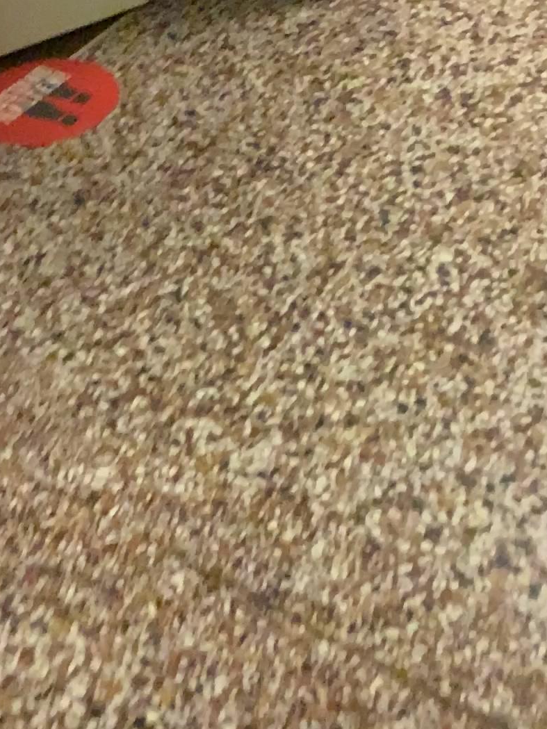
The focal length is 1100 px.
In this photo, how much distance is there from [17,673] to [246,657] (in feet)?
0.89

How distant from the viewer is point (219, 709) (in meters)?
1.25

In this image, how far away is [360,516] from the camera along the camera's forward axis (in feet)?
4.63

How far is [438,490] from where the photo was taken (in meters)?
1.43

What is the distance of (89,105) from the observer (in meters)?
2.11

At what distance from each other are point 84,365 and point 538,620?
0.74m

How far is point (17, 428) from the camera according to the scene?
1559mm

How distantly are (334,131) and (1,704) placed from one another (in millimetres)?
1167

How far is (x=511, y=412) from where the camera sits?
4.96 feet

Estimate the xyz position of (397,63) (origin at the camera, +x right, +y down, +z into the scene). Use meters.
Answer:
(0.24, -0.58, 2.13)

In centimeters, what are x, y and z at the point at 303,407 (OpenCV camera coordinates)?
(4, 6, 155)

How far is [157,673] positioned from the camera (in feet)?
4.21

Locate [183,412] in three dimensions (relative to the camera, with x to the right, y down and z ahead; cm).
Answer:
(-13, 7, 156)

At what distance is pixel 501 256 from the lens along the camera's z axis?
1731 millimetres

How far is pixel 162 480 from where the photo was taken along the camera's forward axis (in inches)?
58.2
